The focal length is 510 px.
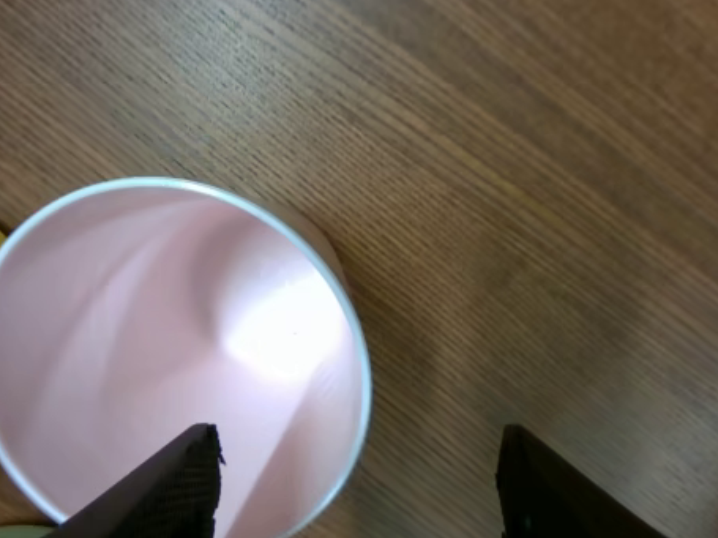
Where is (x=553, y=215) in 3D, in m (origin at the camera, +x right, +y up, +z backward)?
(0.067, 0.019, -0.176)

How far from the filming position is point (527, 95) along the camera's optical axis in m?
0.169

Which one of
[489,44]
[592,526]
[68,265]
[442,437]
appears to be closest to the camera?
[592,526]

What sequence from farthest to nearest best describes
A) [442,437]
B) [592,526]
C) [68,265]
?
1. [442,437]
2. [68,265]
3. [592,526]

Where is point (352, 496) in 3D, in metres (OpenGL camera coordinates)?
(-0.002, -0.088, -0.198)

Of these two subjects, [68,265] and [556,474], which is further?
[68,265]

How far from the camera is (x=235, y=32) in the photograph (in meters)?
0.168

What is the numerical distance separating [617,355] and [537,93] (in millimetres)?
97

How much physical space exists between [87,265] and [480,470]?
0.503 ft

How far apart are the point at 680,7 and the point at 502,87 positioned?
61 mm

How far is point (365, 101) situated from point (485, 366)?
10.3cm

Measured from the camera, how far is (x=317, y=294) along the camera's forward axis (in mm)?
182

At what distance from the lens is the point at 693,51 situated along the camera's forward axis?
164 millimetres

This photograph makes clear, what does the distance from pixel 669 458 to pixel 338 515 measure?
0.128 meters

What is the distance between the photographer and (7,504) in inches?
8.01

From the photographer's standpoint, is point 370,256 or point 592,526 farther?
point 370,256

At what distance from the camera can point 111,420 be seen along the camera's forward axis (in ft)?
0.419

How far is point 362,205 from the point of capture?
177 mm

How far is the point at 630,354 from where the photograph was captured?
0.603ft

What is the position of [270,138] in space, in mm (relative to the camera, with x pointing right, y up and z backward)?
(-30, 44, -174)

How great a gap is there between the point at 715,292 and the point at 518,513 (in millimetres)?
141

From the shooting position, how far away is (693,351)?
7.20 inches

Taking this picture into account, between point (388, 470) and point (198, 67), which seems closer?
point (198, 67)
